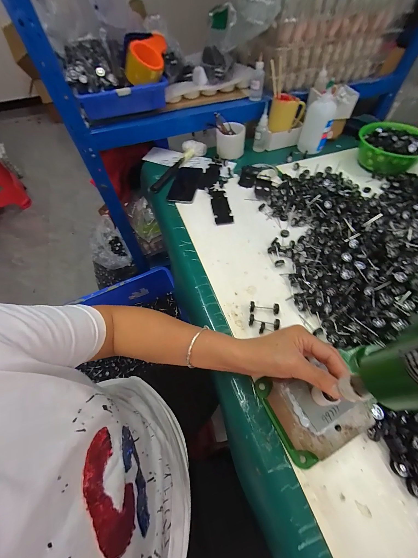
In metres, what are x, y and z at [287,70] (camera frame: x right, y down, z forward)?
(0.246, -0.657, 0.679)

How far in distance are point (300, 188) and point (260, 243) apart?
21.0 cm

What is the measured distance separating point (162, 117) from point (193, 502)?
0.948 m

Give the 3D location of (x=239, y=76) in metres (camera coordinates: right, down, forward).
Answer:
(0.100, -0.662, 0.705)

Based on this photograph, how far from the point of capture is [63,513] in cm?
16.1

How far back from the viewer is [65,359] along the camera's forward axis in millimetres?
253

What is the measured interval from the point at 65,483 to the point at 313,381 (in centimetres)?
24.8

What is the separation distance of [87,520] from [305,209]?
607 millimetres

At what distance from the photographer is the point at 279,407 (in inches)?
11.77

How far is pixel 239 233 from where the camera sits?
517mm

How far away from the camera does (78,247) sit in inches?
63.14

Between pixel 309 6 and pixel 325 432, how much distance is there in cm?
99.4

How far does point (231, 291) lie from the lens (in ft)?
1.423

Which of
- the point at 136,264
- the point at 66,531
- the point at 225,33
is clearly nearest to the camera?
the point at 66,531

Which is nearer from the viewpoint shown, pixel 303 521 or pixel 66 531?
pixel 66 531

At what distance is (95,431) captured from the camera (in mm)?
217

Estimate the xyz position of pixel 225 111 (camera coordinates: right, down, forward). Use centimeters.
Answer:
(5.3, -53.6, 69.2)

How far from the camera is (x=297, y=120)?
2.337ft

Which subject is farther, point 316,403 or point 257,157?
point 257,157

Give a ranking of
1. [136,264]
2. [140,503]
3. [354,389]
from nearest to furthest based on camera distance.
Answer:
[354,389] < [140,503] < [136,264]

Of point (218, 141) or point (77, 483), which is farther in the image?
point (218, 141)

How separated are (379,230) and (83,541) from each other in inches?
22.11

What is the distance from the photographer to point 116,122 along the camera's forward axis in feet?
2.034
